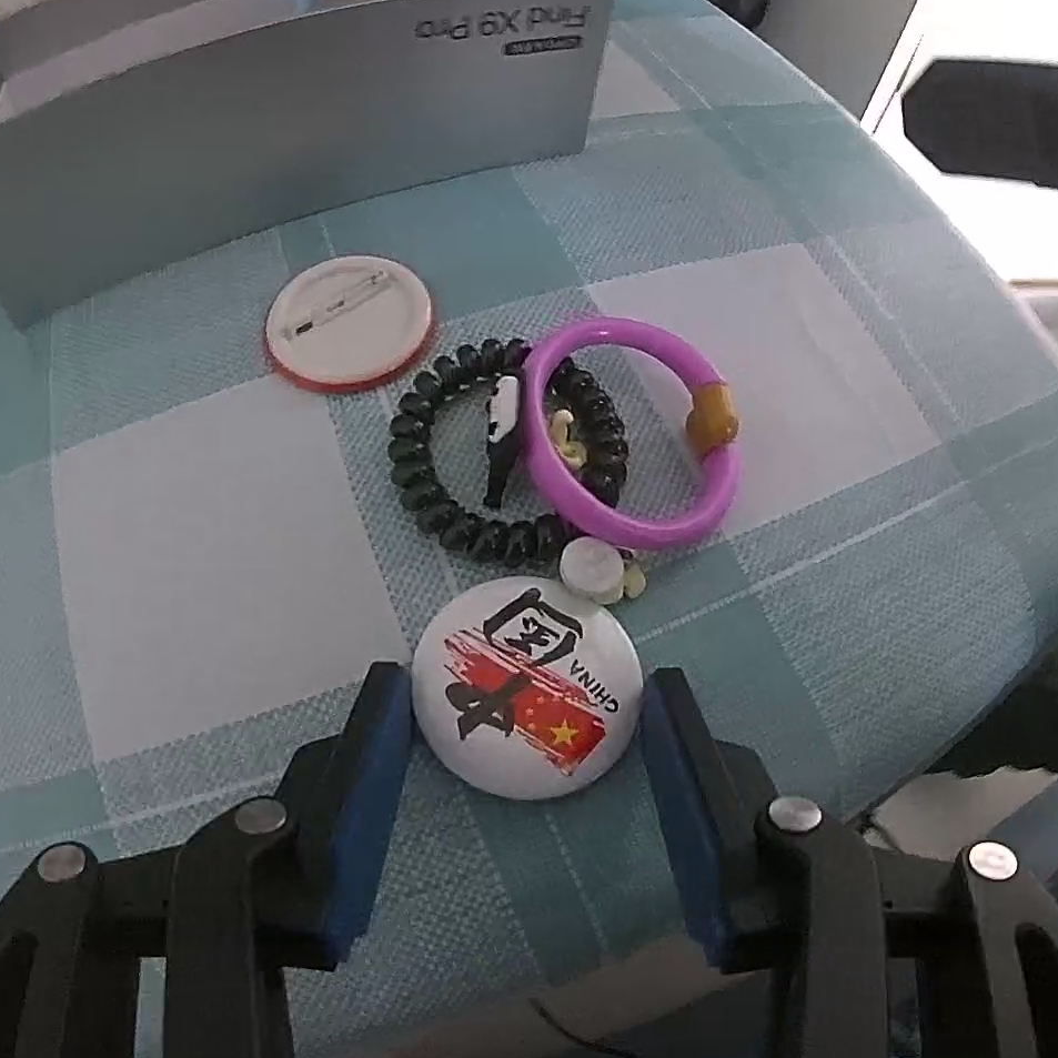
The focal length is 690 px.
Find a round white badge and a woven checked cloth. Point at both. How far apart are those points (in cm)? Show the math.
Round white badge: at (526, 677), depth ≈ 12.0 cm
Woven checked cloth: at (64, 577), depth ≈ 12.6 cm
Gap in the image plane ≈ 10.3 cm
Depth gap = 12.6 - 12.0 = 0.6 cm
Straight-line distance = √(gap in the image plane² + depth gap²) = √(10.3² + 0.6²) = 10.3 cm
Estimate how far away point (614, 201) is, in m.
0.185
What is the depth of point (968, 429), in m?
0.163
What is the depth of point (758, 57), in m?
0.235
